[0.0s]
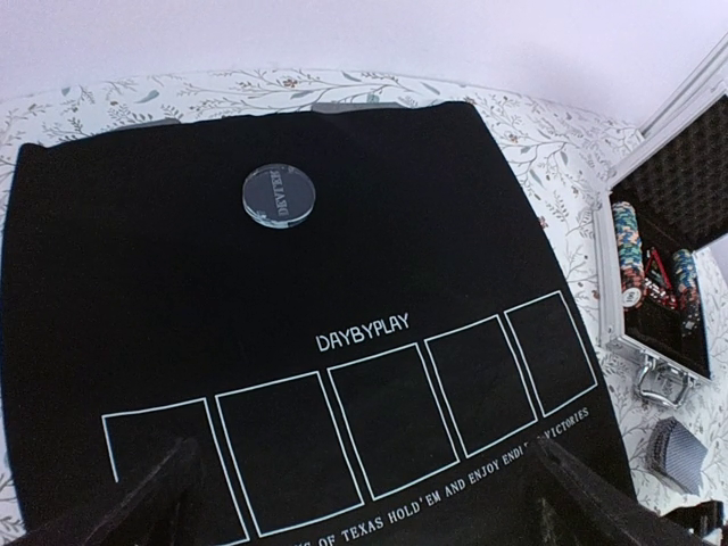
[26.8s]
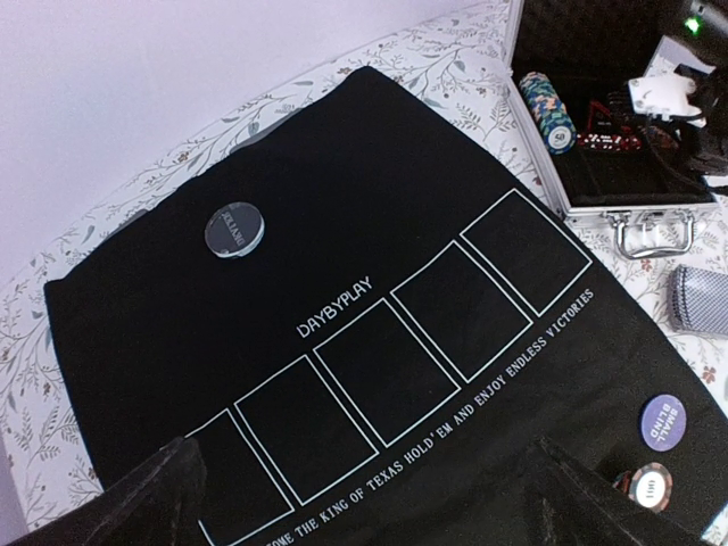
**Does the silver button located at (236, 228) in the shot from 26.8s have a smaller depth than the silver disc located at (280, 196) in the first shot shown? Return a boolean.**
False

